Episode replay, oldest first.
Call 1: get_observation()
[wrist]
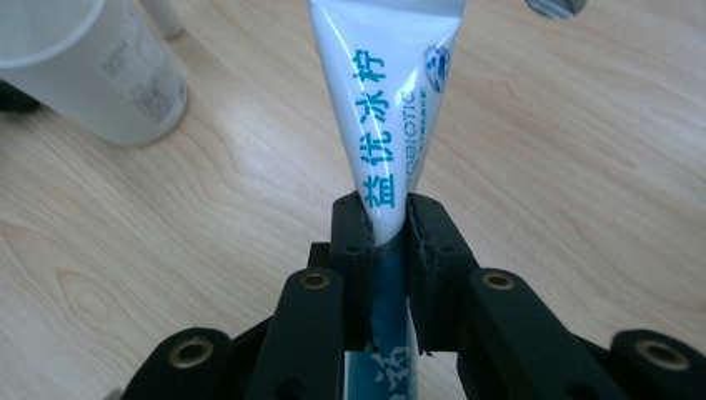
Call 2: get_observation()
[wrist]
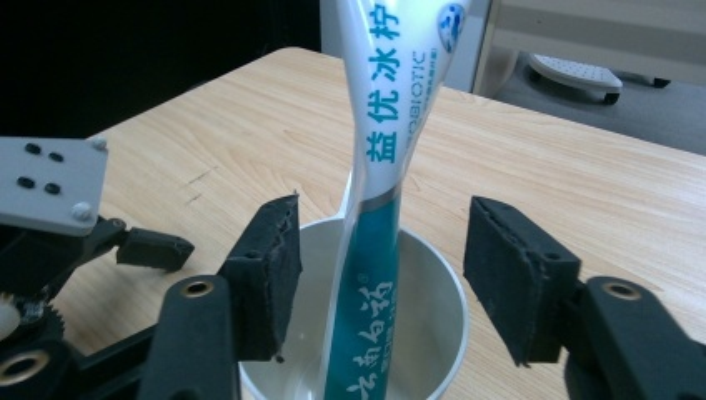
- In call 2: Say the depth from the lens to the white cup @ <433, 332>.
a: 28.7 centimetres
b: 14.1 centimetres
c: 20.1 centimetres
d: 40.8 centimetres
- b: 14.1 centimetres
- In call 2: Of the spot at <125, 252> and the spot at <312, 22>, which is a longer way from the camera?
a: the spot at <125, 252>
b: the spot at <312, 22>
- b: the spot at <312, 22>
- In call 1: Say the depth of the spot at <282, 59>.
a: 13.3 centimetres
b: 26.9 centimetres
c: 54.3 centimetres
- b: 26.9 centimetres
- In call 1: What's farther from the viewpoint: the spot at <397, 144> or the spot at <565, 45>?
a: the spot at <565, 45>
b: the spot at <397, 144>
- a: the spot at <565, 45>
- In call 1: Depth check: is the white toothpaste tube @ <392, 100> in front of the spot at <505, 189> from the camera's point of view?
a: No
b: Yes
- b: Yes
